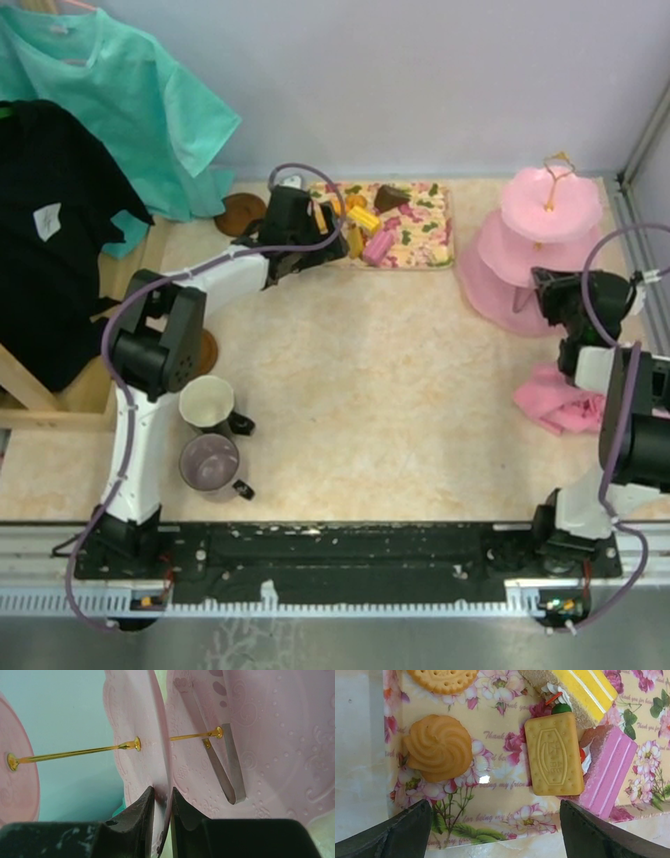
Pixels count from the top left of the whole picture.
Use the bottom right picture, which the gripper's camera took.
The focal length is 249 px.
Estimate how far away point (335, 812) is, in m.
0.139
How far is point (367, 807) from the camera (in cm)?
14.6
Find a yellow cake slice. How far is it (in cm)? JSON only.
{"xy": [569, 671], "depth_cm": 16.2}
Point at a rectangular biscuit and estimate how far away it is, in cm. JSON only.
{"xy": [554, 754], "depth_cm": 17.0}
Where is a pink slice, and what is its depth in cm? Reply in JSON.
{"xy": [609, 771], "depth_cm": 18.1}
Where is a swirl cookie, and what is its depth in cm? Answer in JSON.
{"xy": [438, 746], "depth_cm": 14.5}
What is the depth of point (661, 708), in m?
0.249
